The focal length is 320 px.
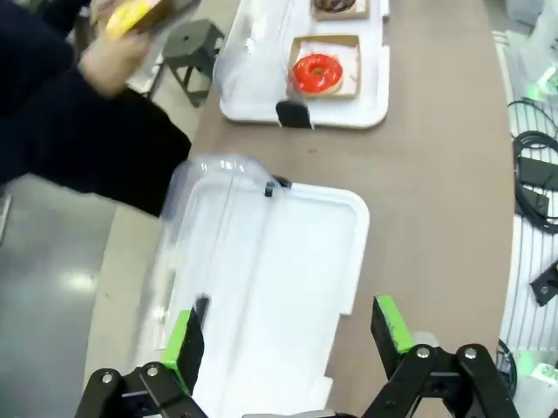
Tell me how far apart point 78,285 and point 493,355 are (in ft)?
7.005

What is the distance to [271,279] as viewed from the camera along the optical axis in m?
0.483

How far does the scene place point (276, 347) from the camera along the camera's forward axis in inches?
17.87

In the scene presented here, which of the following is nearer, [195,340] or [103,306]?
[195,340]

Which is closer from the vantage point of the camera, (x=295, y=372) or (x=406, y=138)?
(x=295, y=372)

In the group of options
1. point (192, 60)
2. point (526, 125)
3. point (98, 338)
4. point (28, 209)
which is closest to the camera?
point (526, 125)

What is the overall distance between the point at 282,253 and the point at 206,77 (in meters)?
1.732

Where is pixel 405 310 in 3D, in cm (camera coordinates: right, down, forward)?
(18.8, 14.5, 42.6)

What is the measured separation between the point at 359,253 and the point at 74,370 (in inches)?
83.04

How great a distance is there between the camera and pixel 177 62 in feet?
4.723

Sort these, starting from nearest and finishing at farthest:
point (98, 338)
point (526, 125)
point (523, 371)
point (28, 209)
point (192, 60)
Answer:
point (523, 371) → point (526, 125) → point (192, 60) → point (98, 338) → point (28, 209)

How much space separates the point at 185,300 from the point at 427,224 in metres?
0.361

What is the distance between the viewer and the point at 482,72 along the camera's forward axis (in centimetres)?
47.8

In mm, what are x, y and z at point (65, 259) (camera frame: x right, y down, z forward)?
(-1464, 321, 1818)

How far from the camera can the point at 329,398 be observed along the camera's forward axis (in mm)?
419

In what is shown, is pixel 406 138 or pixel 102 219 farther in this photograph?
pixel 102 219

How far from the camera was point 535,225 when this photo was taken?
513mm

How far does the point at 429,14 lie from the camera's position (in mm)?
534

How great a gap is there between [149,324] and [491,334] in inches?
18.95

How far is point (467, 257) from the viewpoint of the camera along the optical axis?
1.376 ft

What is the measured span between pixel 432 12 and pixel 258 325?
71.9 cm

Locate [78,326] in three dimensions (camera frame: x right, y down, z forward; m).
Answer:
(-1.287, 0.739, 1.660)

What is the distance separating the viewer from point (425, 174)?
46.7cm
